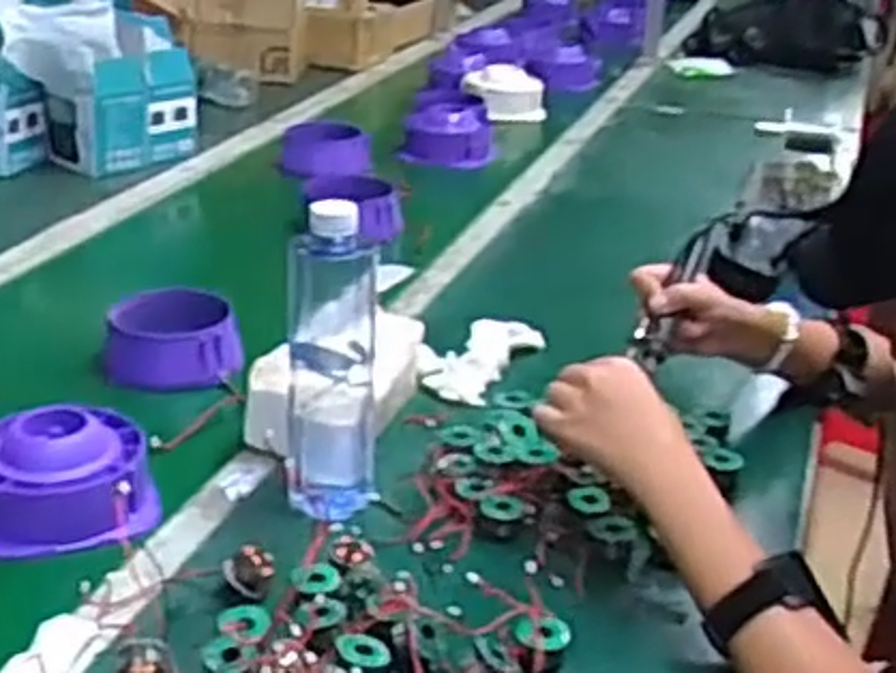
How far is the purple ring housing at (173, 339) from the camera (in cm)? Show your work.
Opposite edges: (103, 344), (243, 345)
Real span ≈ 13.0 cm
Span in pixels = √((243 - 103)² + (345 - 344)²) = 140 px
Focal length ≈ 1270 px
Depth = focal length × real span / span in pixels = 1270 × 13.0 / 140 = 117.9 cm
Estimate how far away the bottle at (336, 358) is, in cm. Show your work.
Opposite edges: (332, 198), (330, 520)
Real span ≈ 24.0 cm
Span in pixels = √((332 - 330)² + (520 - 198)²) = 322 px
Depth = focal length × real span / span in pixels = 1270 × 24.0 / 322 = 94.7 cm
